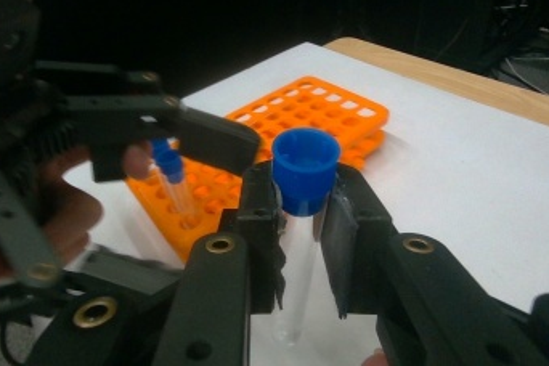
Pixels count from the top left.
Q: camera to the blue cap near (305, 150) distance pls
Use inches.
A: Estimated at 3.0 inches.
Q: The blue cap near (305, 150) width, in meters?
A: Approximately 0.013 meters.
